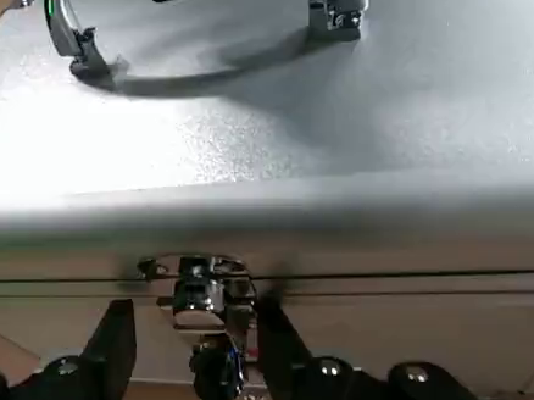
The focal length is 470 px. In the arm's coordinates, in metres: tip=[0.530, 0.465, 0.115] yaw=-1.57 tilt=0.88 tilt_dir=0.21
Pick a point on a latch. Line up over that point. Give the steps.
Latch: pixel (204, 309)
Where the gripper would land: (200, 319)
Error right in the image ≈ 0.009 m
Error up in the image ≈ -0.007 m (measured in the arm's xy plane; from this camera angle, the point appears above the landing spot)
Image right, in the arm's axes = (cos(yaw), sin(yaw)) = (cos(-1.57), sin(-1.57)) = (0.001, -1.000)
Image up, in the arm's axes = (-sin(yaw), cos(yaw)) = (1.000, 0.001)
Move = error right × image right + error up × image up = 0.009 × (0.001, -1.000) + (-0.007) × (1.000, 0.001) = (-0.007, -0.009) m
Target = tip + move = (0.530, 0.465) + (-0.007, -0.009) = (0.523, 0.456) m
Length of the move = √((-0.007)² + (-0.009)²) = 0.011 m
Lined up already (within 0.02 m)? 0.011 < 0.02, so yes
